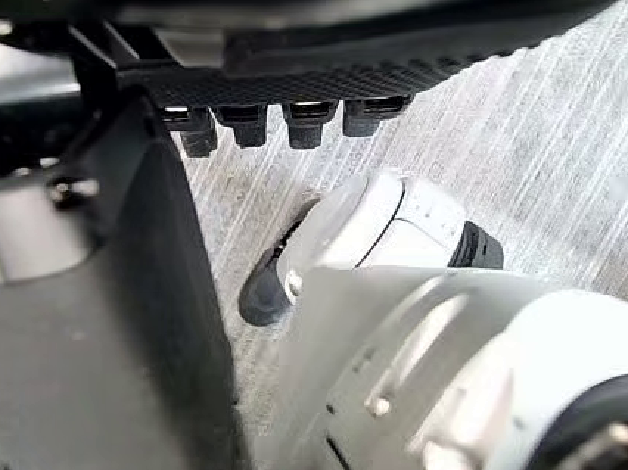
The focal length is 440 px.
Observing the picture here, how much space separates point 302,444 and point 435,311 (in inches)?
2.07

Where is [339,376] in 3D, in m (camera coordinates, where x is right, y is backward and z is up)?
(0.007, -0.128, -0.040)

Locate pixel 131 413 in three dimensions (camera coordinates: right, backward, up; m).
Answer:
(-0.020, -0.048, -0.020)

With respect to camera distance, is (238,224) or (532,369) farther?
(238,224)

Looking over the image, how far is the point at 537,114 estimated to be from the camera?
575 mm

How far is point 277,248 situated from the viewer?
0.583 metres

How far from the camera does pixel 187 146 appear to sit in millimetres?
128

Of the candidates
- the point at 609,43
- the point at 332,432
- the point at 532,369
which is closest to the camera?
the point at 532,369

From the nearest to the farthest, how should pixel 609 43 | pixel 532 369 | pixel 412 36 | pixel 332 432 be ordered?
1. pixel 412 36
2. pixel 532 369
3. pixel 332 432
4. pixel 609 43

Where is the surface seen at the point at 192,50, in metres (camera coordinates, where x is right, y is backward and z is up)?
(-0.014, -0.051, 0.022)

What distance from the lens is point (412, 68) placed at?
0.072 metres

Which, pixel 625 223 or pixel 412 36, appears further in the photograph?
pixel 625 223

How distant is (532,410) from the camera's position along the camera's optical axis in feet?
0.248

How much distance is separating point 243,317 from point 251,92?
0.542 m

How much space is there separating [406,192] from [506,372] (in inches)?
7.30

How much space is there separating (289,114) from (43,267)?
9.3 cm

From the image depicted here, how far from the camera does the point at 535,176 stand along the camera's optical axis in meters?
0.579

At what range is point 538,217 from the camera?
1.907 feet

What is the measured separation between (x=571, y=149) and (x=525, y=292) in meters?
0.565

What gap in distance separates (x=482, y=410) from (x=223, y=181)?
54.5 centimetres

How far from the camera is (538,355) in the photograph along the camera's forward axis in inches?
3.19

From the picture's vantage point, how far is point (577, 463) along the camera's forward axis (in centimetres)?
6.8

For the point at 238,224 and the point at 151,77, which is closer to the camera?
the point at 151,77
